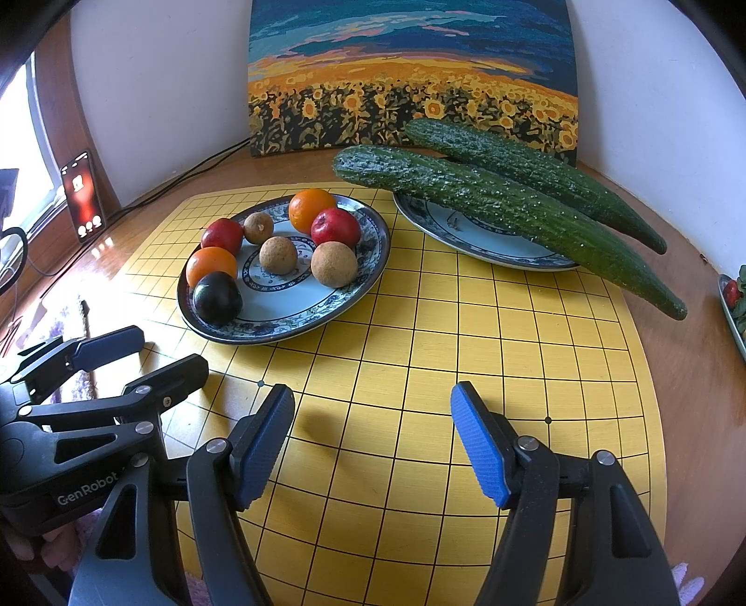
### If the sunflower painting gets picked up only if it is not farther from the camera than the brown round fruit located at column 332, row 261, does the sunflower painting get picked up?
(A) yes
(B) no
B

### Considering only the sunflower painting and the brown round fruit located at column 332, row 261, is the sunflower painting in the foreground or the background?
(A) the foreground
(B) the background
B

